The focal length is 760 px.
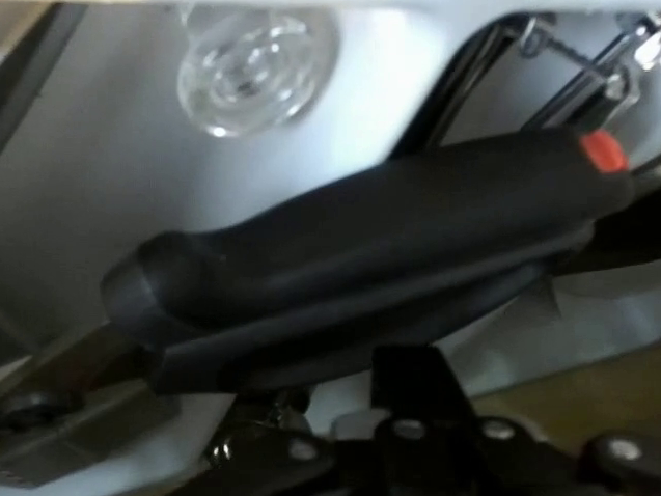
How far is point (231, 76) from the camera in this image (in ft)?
0.49

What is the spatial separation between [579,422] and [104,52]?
1.024 feet

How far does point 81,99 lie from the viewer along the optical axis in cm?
16.0

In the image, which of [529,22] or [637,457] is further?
[529,22]

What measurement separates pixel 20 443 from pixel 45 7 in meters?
0.15

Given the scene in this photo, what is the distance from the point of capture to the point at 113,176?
7.22 inches

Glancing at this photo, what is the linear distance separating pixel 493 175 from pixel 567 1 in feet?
0.11

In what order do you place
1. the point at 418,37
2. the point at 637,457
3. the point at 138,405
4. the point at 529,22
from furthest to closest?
the point at 138,405, the point at 529,22, the point at 418,37, the point at 637,457

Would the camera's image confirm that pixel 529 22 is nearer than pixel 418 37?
No

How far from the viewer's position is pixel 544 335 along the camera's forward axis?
0.39 metres

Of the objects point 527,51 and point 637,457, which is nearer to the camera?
point 637,457

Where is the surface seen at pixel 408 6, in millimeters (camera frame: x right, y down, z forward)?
(12, -39, 127)

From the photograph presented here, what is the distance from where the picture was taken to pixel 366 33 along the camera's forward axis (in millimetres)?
149

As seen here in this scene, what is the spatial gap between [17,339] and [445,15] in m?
0.14

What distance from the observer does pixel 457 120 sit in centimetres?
20.7

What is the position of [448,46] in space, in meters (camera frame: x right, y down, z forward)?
(0.020, -0.035, 0.140)

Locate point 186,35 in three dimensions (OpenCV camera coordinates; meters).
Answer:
(-0.029, -0.042, 0.154)

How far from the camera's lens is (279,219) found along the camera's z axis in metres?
0.15

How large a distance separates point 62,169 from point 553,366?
0.954ft

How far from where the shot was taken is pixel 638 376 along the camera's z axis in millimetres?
409

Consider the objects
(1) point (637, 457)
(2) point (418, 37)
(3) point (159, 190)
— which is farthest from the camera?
(3) point (159, 190)

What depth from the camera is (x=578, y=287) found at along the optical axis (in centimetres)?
38.3
